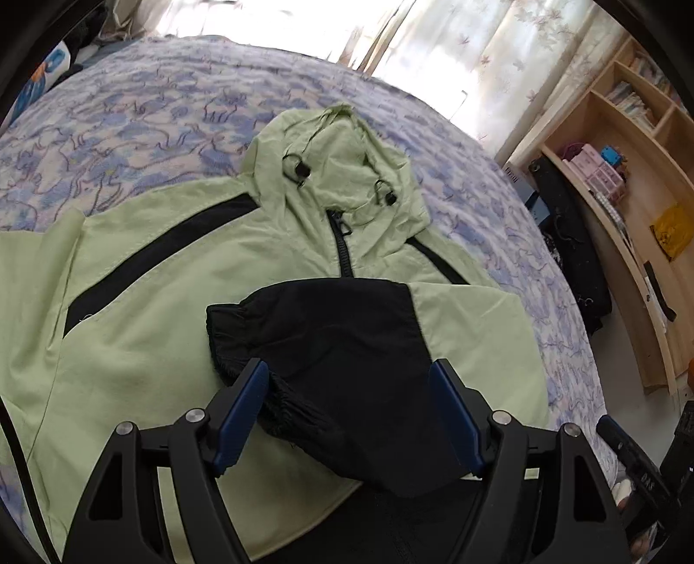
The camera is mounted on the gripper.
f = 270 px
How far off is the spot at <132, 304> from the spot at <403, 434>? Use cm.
Best guess: 22.9 centimeters.
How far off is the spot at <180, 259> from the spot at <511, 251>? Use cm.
Best guess: 57.5 centimeters.
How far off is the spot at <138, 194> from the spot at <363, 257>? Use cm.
Best guess: 25.0 centimeters.
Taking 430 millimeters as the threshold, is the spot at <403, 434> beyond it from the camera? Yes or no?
No
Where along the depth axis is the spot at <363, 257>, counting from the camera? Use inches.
It's about 10.7 inches away.
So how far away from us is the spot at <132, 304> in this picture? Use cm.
Estimated at 14.9 centimeters.
